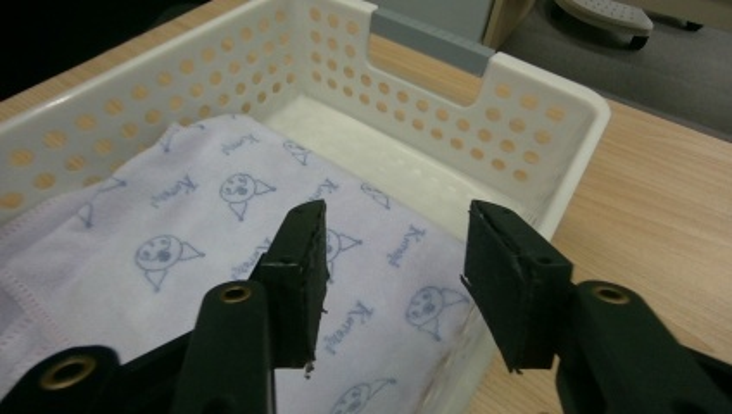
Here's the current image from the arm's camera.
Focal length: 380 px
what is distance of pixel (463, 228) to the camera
About 9.1 inches.
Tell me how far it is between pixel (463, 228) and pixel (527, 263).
About 6.5 inches.
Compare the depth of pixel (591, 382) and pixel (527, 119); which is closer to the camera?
Pixel (591, 382).
